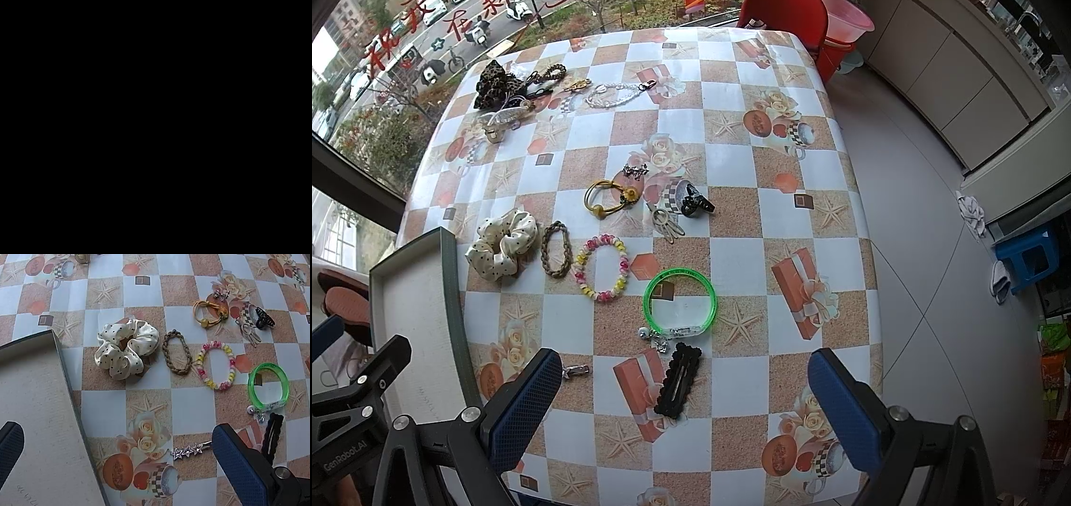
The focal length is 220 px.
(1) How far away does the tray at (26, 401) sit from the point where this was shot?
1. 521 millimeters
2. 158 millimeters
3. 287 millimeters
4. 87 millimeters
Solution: 3
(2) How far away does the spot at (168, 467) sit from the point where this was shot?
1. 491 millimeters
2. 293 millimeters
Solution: 2
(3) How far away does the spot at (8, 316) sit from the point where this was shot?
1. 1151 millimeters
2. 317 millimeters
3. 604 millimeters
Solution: 2
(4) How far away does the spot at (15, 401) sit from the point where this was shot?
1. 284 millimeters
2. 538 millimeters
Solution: 1
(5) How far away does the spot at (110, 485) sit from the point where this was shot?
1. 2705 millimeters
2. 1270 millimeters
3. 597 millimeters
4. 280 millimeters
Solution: 4
